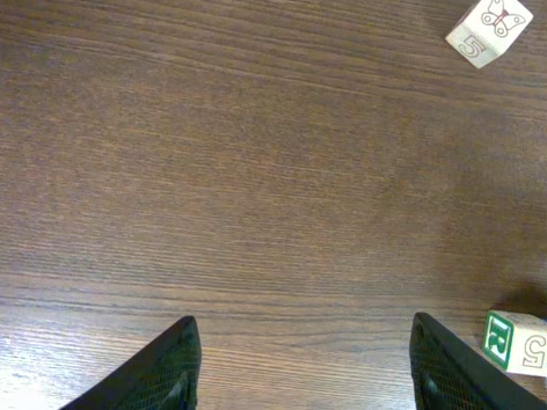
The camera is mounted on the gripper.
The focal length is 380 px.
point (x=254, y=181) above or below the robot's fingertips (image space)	above
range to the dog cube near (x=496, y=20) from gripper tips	0.217m
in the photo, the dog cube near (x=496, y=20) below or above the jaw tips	above
